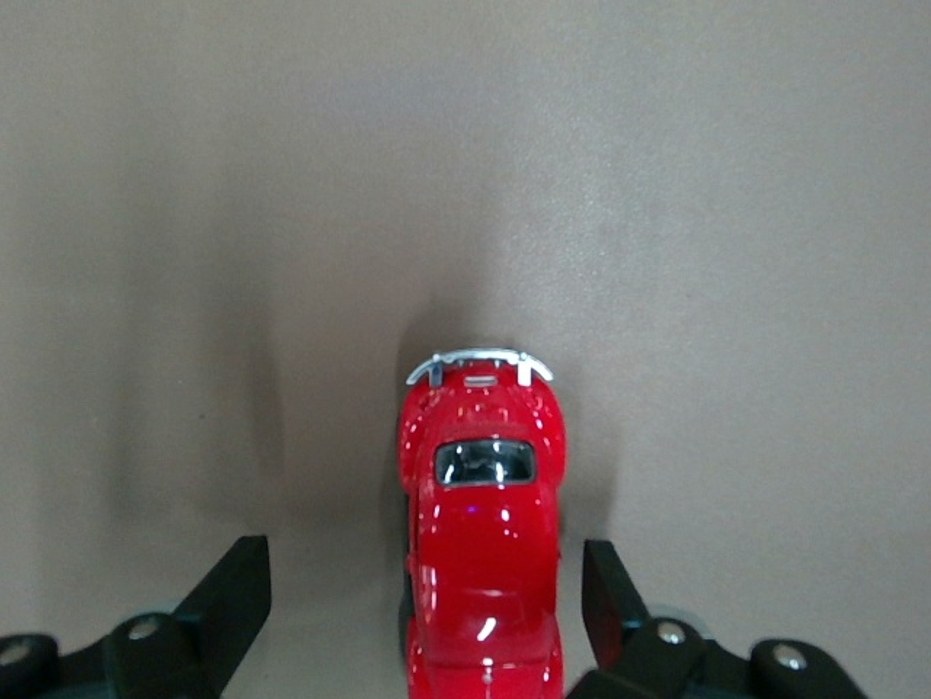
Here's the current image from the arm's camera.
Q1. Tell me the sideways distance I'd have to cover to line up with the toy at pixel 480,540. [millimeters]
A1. 13 mm to the right, approximately.

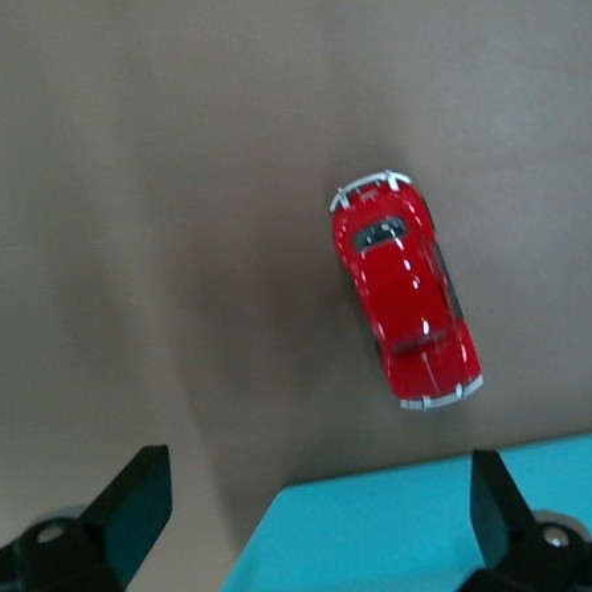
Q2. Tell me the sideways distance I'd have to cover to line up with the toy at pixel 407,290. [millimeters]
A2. 32 mm to the right, approximately.

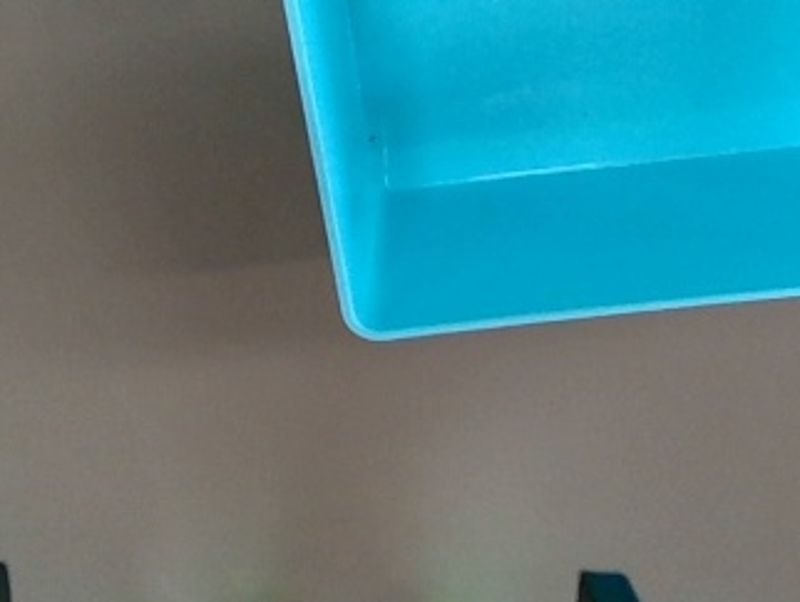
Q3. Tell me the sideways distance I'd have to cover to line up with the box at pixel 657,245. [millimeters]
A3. 132 mm to the right, approximately.

